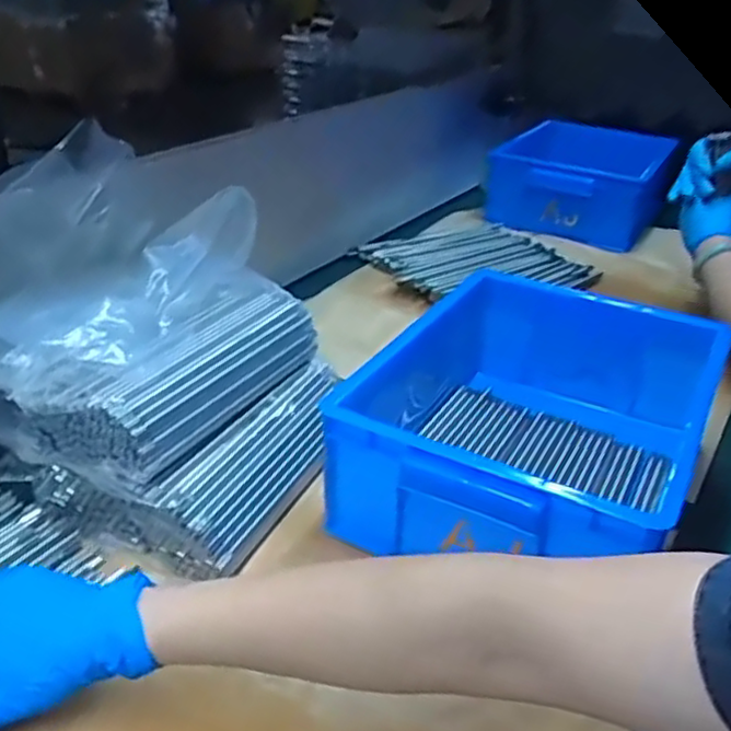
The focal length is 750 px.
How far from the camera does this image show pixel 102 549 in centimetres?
59.9

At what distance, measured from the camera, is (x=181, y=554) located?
57.3 cm

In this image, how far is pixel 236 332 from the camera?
684 mm

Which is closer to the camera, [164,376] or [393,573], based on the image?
[393,573]

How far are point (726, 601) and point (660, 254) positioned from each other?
105.3 centimetres

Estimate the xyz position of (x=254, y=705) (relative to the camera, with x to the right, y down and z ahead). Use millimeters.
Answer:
(-72, 220, 487)

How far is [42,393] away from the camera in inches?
22.58

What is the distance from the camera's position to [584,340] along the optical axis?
785 mm

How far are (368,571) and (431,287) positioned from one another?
2.140 ft

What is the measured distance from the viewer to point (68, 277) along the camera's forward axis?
0.65 meters

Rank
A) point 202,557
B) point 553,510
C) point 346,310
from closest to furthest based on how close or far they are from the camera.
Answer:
point 553,510 → point 202,557 → point 346,310

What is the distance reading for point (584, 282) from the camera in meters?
1.10

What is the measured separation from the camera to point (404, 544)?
591 mm

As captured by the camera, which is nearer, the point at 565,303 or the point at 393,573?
the point at 393,573

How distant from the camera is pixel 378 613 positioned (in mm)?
386

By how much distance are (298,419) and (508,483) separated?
22.4 cm

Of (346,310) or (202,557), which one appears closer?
(202,557)

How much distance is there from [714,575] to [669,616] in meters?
0.03

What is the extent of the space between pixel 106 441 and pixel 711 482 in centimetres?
58.7

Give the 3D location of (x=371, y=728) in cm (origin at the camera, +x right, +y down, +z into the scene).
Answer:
(0.4, 22.9, 47.6)

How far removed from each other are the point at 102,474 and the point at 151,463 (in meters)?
0.04

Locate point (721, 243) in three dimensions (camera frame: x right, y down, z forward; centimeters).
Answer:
(44.1, -15.1, 93.1)

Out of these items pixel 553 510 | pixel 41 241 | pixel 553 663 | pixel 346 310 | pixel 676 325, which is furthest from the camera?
pixel 346 310
